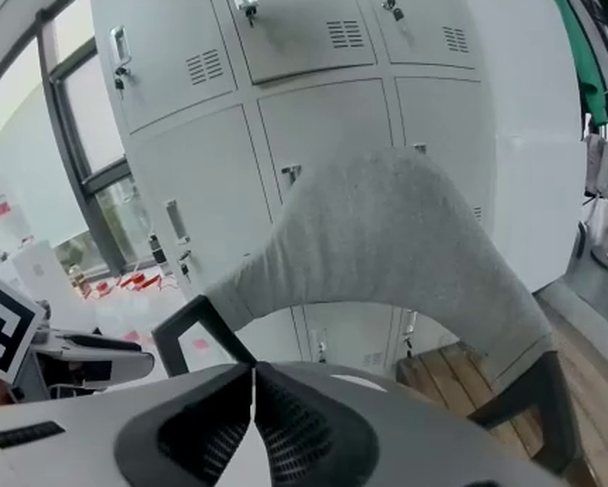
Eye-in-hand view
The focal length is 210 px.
Q: I'd like the distance from the camera to the spot at pixel (301, 455). Roughly is fine.
A: approx. 2 inches
Q: I'd like the distance from the camera to the spot at pixel (194, 99). Roughly is fine.
A: approx. 14 inches
Q: I'd like the distance from the camera to the spot at pixel (177, 172). Roughly is fine.
A: approx. 16 inches
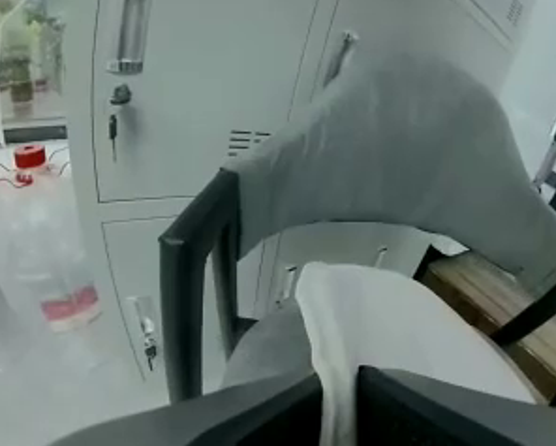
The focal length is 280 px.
Q: I'd like the distance from the camera to the spot at pixel (136, 300). Roughly is fine.
A: approx. 19 inches
Q: I'd like the distance from the camera to the spot at pixel (301, 15). Roughly is fine.
A: approx. 13 inches
Q: I'd like the distance from the camera to the spot at pixel (134, 4). Roughly is fine.
A: approx. 11 inches
